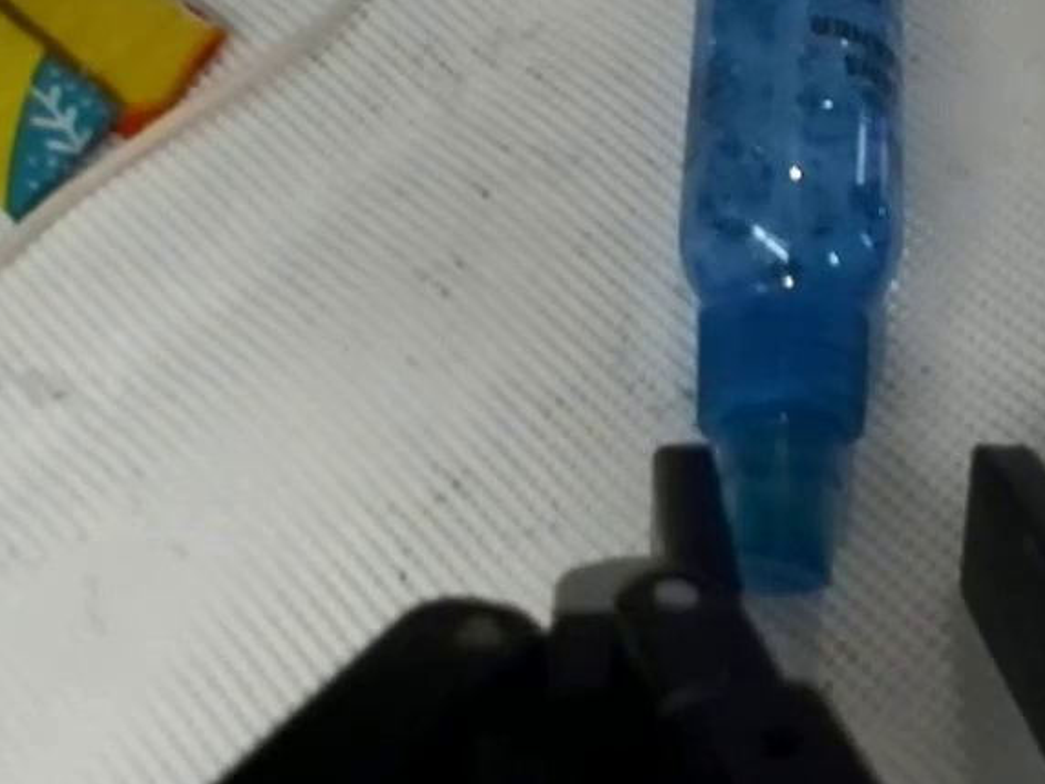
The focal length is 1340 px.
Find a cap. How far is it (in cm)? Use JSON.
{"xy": [784, 510], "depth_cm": 17.2}
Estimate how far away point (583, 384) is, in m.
0.196
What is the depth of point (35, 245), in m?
0.214
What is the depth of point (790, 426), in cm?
17.4
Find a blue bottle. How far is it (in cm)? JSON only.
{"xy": [795, 86], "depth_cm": 18.9}
